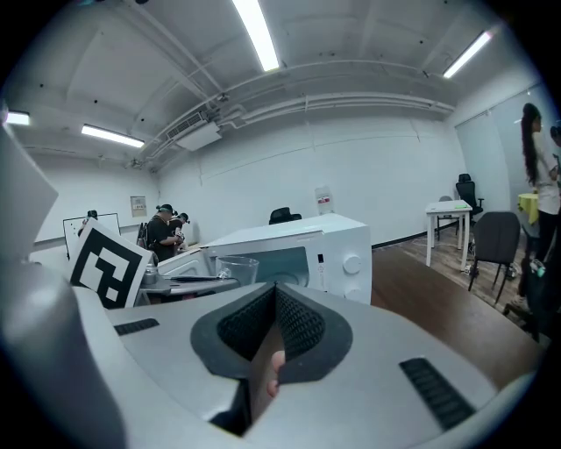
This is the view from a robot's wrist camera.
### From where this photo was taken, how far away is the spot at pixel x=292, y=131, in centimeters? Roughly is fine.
The spot at pixel x=292, y=131 sits about 228 cm away.

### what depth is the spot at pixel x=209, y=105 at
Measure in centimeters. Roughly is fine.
The depth is 182 cm.

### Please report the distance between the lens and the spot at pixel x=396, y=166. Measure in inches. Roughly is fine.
75 in from the camera.

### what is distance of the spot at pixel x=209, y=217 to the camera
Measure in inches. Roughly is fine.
113 in from the camera.

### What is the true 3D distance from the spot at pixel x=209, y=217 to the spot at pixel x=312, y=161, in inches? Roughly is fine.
Looks like 98 in.

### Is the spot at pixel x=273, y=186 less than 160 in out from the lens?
Yes.

